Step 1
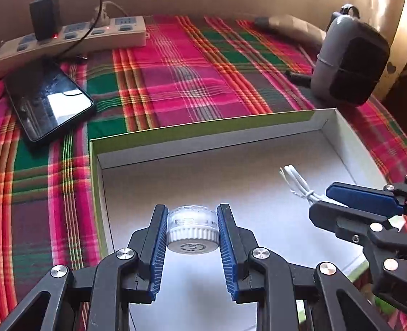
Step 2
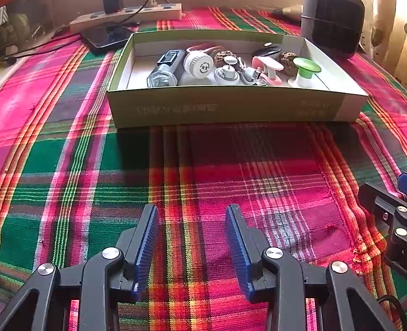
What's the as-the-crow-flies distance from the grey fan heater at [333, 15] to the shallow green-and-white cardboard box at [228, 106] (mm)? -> 291 millimeters
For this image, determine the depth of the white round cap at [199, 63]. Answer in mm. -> 204 millimeters
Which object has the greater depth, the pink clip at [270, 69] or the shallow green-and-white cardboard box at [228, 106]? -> The pink clip
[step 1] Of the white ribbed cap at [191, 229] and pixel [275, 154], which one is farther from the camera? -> Pixel [275, 154]
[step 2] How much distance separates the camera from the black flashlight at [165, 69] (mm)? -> 191 millimeters
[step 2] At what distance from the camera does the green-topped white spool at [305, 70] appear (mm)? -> 204 millimeters
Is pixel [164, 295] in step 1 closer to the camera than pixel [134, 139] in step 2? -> Yes
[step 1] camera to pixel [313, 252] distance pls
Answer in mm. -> 151 millimeters
